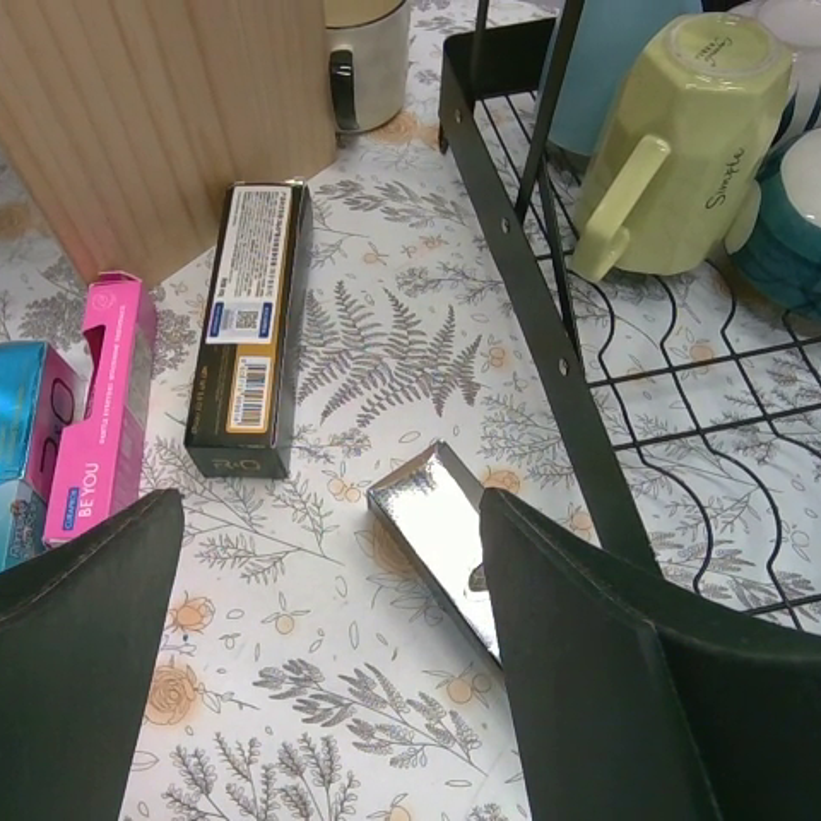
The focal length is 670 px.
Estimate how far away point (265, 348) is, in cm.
36.1
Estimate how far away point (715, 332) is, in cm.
38.3
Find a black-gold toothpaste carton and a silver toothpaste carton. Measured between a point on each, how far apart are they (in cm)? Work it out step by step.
Black-gold toothpaste carton: pixel (248, 360), depth ≈ 35.8 cm
Silver toothpaste carton: pixel (426, 503), depth ≈ 31.2 cm
Difference across the image ≈ 11.3 cm
Depth difference = 35.8 - 31.2 = 4.6 cm
Straight-line distance = √(difference across the image² + depth difference²) = √(11.3² + 4.6²) = 12.2 cm
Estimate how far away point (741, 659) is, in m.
0.055
